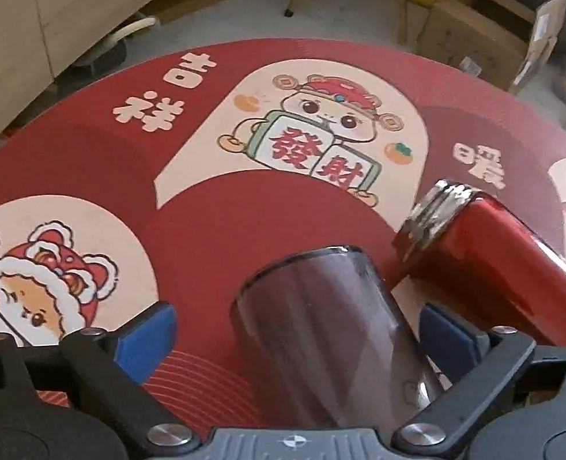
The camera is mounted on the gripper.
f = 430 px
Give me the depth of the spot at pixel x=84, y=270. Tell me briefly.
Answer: Measured from the camera, the spot at pixel x=84, y=270 is 0.204 meters away.
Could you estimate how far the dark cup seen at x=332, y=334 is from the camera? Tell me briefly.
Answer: The dark cup seen at x=332, y=334 is at a depth of 0.127 meters.
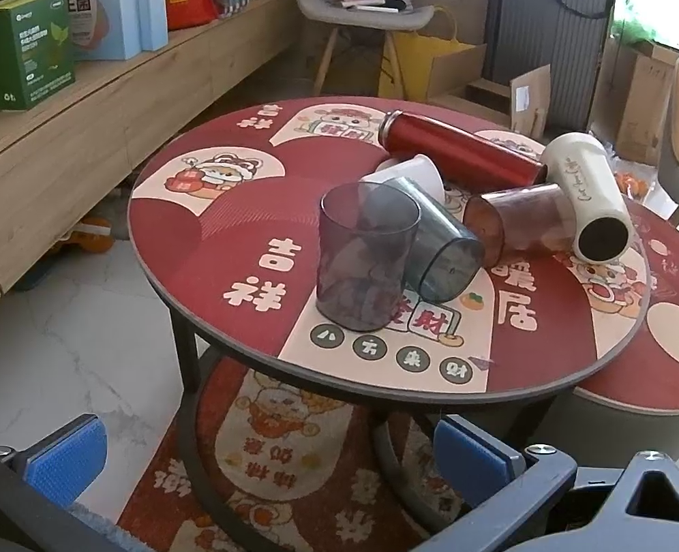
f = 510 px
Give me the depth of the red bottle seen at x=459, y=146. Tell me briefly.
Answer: Measured from the camera, the red bottle seen at x=459, y=146 is 0.533 meters away.
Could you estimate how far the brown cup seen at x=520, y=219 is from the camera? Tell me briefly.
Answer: The brown cup seen at x=520, y=219 is at a depth of 0.411 meters.
